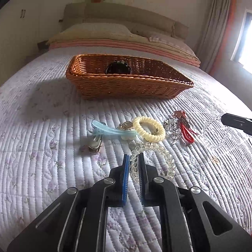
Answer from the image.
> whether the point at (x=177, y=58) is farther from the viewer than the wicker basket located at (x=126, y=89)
Yes
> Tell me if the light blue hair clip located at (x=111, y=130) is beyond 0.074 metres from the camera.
Yes
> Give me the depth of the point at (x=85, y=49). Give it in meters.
0.684 metres
